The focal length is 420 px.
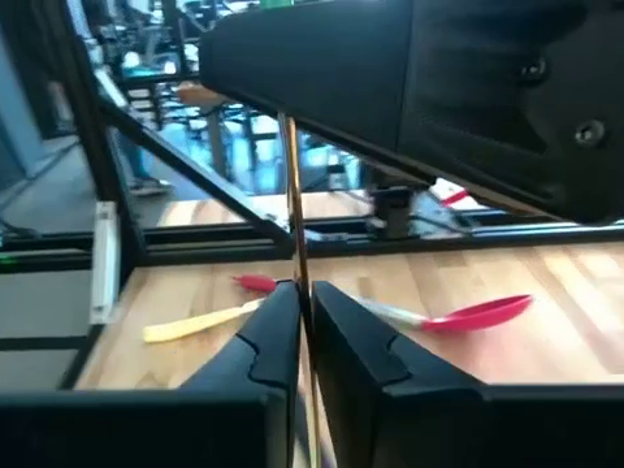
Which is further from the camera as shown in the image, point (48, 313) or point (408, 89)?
point (48, 313)

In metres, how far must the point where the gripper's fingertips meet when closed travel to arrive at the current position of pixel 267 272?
0.457

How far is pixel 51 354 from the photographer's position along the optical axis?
456mm

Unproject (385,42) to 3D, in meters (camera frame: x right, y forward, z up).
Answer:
(0.013, 0.077, 0.035)

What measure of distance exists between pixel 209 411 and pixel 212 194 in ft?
1.663

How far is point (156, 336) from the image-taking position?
46.8 centimetres

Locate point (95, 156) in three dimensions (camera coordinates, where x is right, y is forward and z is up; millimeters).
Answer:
(-260, 485, 93)

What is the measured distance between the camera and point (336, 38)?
0.253ft

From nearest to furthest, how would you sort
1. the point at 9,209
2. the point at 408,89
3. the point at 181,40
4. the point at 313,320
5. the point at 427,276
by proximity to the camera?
the point at 408,89
the point at 313,320
the point at 427,276
the point at 181,40
the point at 9,209

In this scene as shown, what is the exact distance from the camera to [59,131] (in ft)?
11.854

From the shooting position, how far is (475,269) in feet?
1.808

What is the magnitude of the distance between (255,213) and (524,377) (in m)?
0.340

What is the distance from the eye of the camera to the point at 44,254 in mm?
598

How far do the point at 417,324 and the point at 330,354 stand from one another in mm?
398

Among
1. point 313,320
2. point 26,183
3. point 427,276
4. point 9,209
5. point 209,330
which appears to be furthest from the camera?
point 26,183

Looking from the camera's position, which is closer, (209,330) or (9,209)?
(209,330)

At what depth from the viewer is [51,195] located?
280.4 cm

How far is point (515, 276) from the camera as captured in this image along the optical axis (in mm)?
536

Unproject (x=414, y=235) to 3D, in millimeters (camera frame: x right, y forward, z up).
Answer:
(134, 580, -2)

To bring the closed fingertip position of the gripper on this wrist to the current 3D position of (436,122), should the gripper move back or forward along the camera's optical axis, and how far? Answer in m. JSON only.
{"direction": "back", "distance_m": 0.028}

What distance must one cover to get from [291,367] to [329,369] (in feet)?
0.079

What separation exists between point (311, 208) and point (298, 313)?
61.0cm

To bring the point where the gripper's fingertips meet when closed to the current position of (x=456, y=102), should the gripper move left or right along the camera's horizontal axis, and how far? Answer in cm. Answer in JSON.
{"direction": "right", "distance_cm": 2.7}

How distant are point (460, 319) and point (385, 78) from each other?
0.406 m

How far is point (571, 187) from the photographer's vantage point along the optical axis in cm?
8.5

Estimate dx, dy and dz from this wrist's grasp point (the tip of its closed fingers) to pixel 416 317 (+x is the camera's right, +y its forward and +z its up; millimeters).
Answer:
(111, 356, -72)

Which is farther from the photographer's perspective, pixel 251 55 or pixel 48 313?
pixel 48 313
